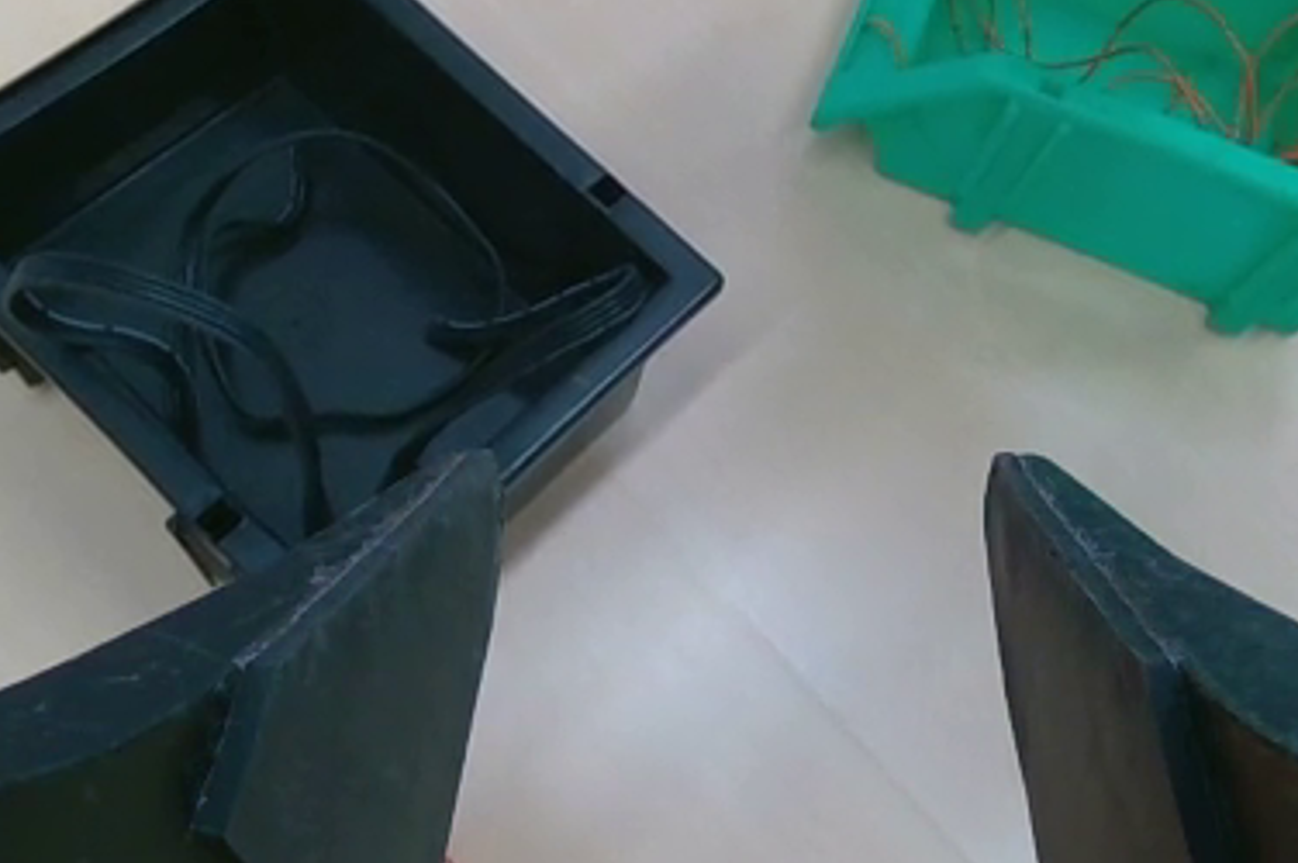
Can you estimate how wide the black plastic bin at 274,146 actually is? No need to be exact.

about 5 inches

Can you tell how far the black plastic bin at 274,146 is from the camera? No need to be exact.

about 15 inches

